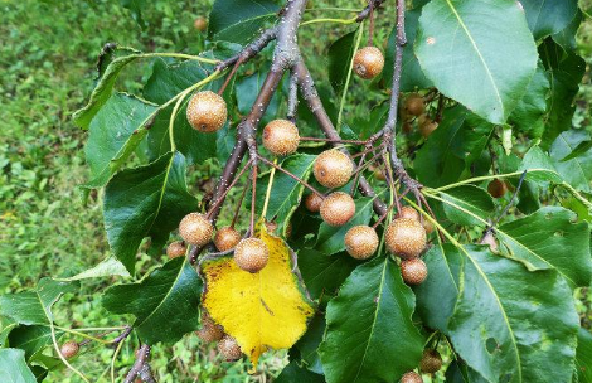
> In the real world, how wide is the ripening fruit at [406, 237]? Measure in mm. Return JSON.
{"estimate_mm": 13}
> What's the actual width across the yellow leaf at [258, 300]? Measure in mm. Return JSON.
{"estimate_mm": 37}
> Distance, the green leaf at [145, 204] to the yellow leaf at [258, 300]? Measure in mm. Return JSON.
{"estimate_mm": 51}
